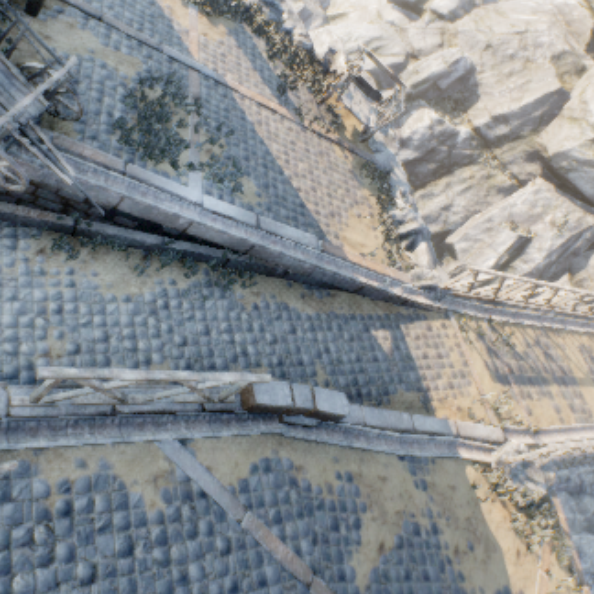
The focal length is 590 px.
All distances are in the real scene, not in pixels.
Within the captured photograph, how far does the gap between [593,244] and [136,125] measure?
90.7 ft

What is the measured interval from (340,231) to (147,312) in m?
5.19

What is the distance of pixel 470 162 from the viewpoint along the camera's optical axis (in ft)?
110

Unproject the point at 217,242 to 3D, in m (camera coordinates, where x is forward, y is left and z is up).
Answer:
(11.50, 1.61, 1.12)

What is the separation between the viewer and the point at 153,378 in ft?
24.5

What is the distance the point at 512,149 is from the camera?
110 ft

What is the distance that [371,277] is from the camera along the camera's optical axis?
13853mm

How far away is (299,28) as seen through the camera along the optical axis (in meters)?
17.0

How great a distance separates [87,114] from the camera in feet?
33.7

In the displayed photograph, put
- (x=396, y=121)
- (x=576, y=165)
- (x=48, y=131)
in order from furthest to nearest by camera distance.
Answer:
(x=396, y=121) → (x=576, y=165) → (x=48, y=131)

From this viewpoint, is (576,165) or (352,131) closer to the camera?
(352,131)

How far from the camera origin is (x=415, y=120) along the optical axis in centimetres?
3371

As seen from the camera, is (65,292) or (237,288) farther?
(237,288)

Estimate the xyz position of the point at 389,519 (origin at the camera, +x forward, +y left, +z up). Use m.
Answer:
(10.84, -1.56, -3.82)

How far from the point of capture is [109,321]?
10.5m

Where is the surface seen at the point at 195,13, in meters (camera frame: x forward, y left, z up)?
(14.16, 2.61, 7.25)

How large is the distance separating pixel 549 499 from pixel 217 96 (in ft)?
39.6

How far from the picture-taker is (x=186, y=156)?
37.9ft

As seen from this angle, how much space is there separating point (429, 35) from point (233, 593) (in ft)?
115

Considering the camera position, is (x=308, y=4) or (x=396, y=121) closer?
(x=396, y=121)

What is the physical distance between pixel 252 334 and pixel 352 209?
15.4 ft

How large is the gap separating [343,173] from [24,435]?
10.5m

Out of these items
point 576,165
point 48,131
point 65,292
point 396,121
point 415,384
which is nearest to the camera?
point 48,131
